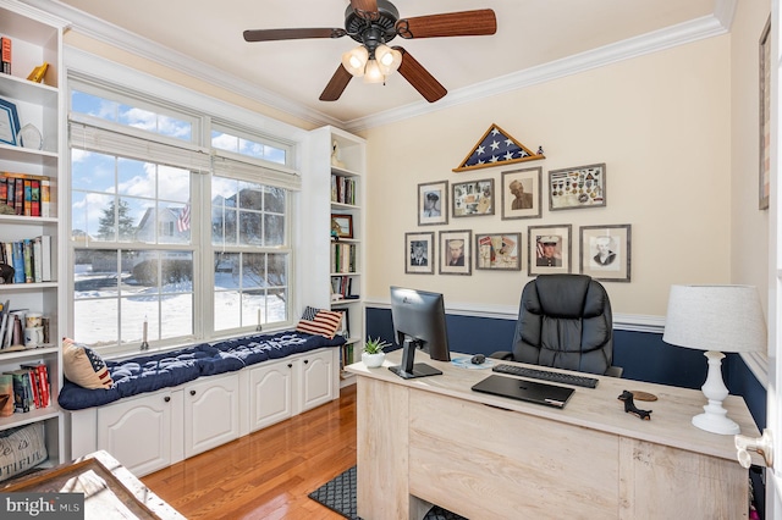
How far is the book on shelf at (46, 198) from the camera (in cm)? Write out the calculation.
Edge pixels: (45, 179), (46, 217)
Physical size ≈ 20.8 cm
Apparent size = √((46 - 45)² + (217 - 179)²) = 38 px
Focal length ≈ 390 px
Depth = focal length × physical size / apparent size = 390 × 20.8 / 38 = 213.5 cm
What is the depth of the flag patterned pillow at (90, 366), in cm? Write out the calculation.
Edge pixels: (62, 358), (113, 380)
Physical size ≈ 30.7 cm
Apparent size = √((113 - 62)² + (380 - 358)²) = 56 px
Depth = focal length × physical size / apparent size = 390 × 30.7 / 56 = 213.8 cm
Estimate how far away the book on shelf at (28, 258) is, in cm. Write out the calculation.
Edge pixels: (27, 239), (29, 282)
Physical size ≈ 23.5 cm
Apparent size = √((29 - 27)² + (282 - 239)²) = 43 px
Depth = focal length × physical size / apparent size = 390 × 23.5 / 43 = 213.1 cm
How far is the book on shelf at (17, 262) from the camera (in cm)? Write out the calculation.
Edge pixels: (16, 241), (19, 283)
Physical size ≈ 22.1 cm
Apparent size = √((19 - 16)² + (283 - 241)²) = 42 px
Depth = focal length × physical size / apparent size = 390 × 22.1 / 42 = 205.2 cm
